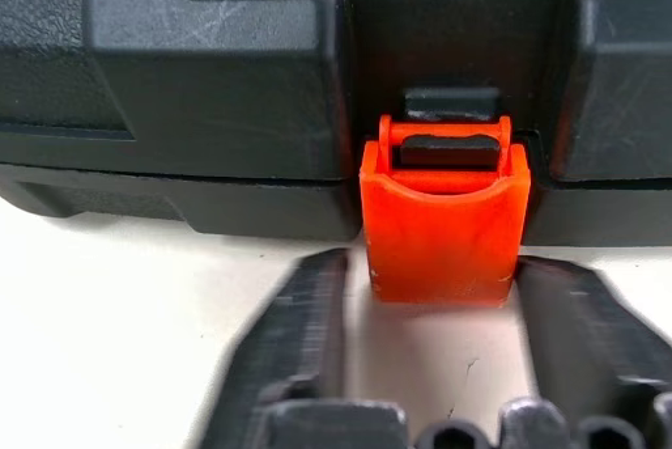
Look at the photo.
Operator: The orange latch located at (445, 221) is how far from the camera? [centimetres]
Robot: 8.5 centimetres.
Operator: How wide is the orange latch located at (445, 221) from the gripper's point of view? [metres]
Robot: 0.026 metres.
